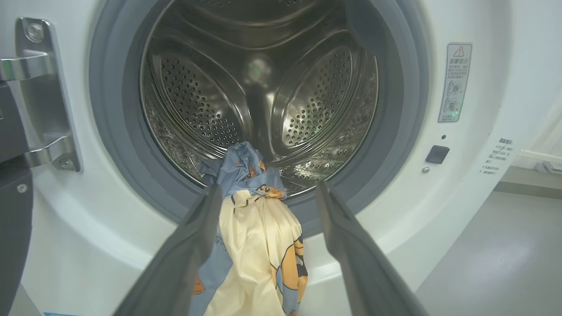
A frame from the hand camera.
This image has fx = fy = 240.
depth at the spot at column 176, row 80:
54.5 centimeters.
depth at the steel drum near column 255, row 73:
54.7 centimeters.
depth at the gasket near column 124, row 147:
23.3 centimeters.
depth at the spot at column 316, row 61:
55.4 centimeters.
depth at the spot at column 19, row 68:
16.4 centimeters.
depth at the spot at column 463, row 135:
27.3 centimeters.
